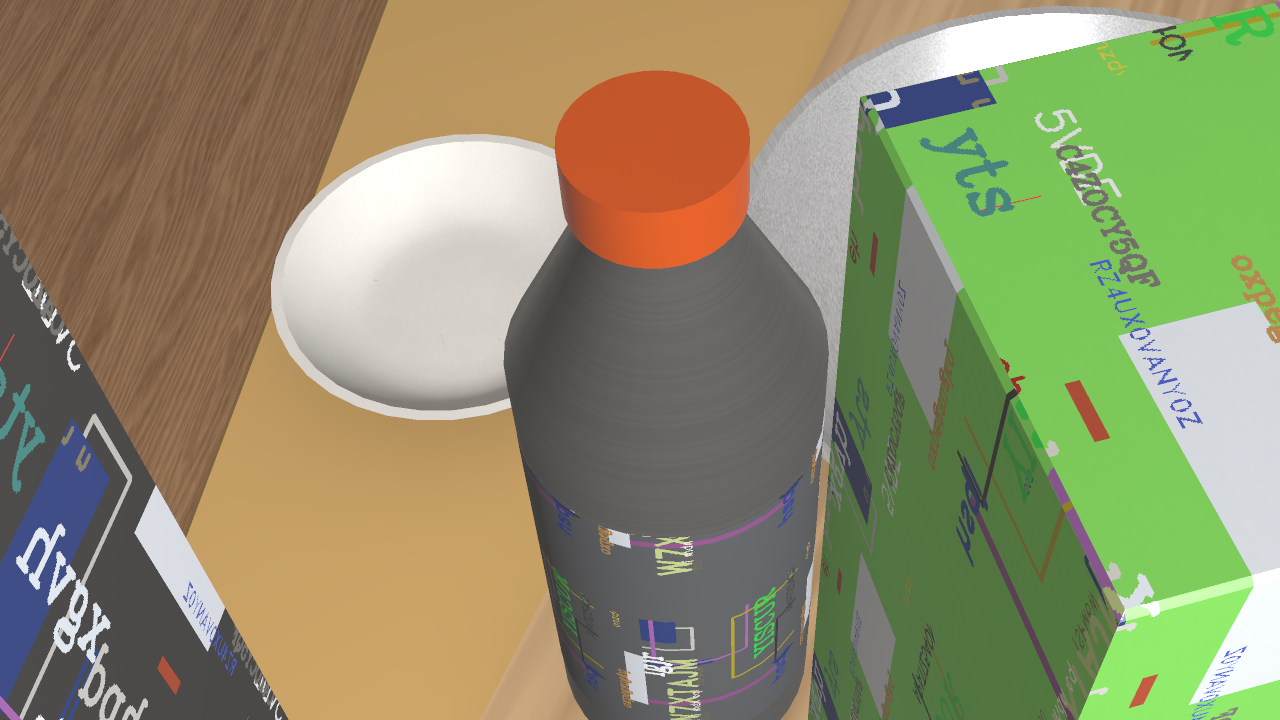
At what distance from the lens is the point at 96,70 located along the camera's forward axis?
57.82 inches

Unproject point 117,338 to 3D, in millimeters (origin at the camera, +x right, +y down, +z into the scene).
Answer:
(-421, -17, 1282)

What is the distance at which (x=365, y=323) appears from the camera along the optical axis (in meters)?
0.449

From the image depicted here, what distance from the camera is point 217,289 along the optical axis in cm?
130.7

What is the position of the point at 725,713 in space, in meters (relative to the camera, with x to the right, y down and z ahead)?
(0.019, 0.078, 0.350)

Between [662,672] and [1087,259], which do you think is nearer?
[1087,259]

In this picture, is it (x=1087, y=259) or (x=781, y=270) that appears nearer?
(x=1087, y=259)

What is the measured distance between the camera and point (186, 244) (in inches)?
52.65

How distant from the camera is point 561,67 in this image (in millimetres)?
512

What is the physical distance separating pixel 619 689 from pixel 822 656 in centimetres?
5.3

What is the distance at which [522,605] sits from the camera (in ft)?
1.308

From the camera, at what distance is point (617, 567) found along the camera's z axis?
29.7 centimetres

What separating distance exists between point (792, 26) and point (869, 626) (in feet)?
0.972

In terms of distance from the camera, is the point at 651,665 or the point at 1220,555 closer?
the point at 1220,555

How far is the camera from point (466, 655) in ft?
1.284

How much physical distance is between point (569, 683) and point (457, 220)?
0.500ft

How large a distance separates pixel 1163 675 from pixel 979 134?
2.60 inches
